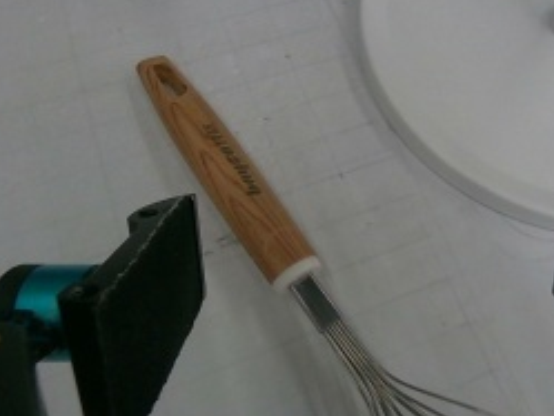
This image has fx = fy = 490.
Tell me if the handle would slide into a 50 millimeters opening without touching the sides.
Yes.
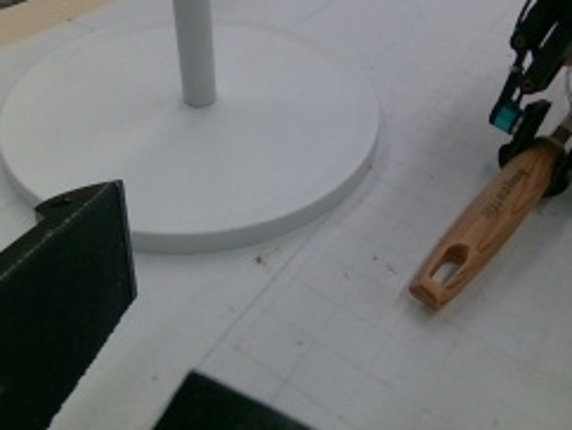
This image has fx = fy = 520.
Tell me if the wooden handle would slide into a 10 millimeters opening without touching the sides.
No.
